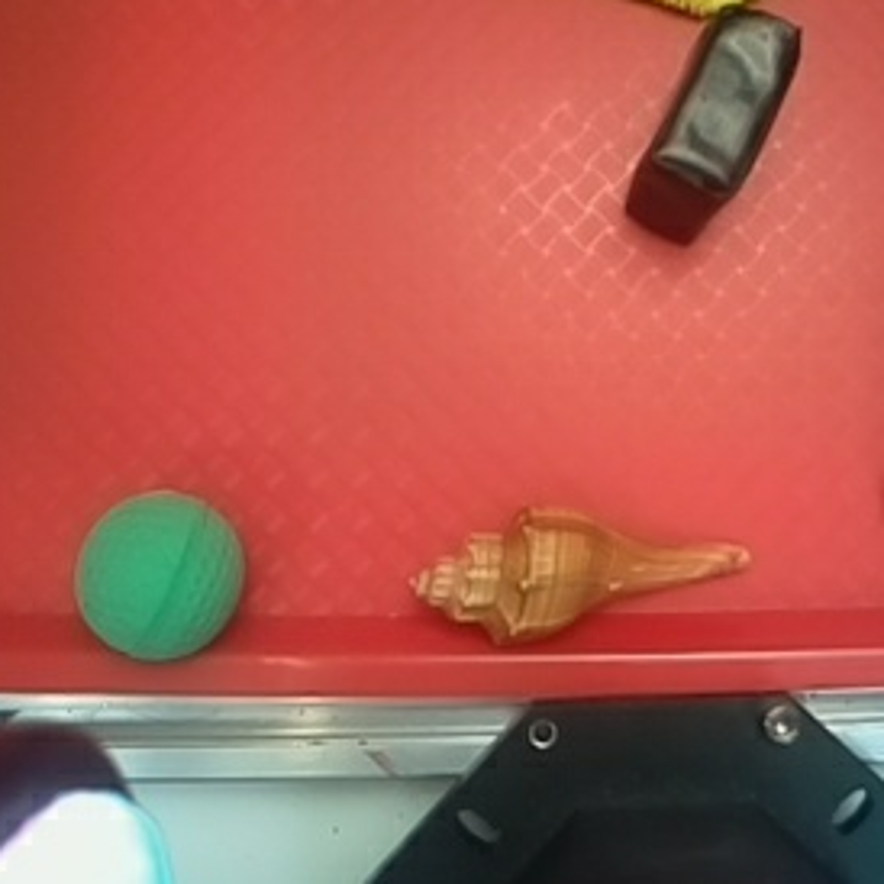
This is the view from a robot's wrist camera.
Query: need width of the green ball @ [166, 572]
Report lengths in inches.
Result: That'd be about 1.5 in.
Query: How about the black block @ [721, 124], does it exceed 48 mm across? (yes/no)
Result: No
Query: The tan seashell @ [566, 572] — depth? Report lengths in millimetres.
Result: 256 mm, roughly.
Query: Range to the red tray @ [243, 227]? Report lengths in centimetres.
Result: About 28.8 cm from the camera.
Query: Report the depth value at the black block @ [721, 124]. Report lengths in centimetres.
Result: I'd estimate 25.3 cm.
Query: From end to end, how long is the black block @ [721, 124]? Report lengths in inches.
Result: It's 2.5 in long.
